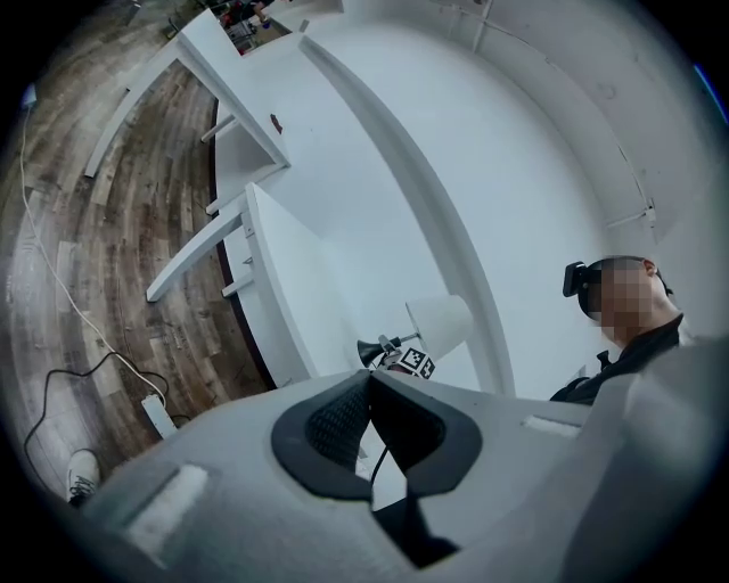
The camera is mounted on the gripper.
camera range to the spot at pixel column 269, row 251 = 35.9 centimeters
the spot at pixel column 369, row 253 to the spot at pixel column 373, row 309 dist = 30.4 centimeters
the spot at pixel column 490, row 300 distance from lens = 76.6 centimeters
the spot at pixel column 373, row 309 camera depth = 91.9 centimeters
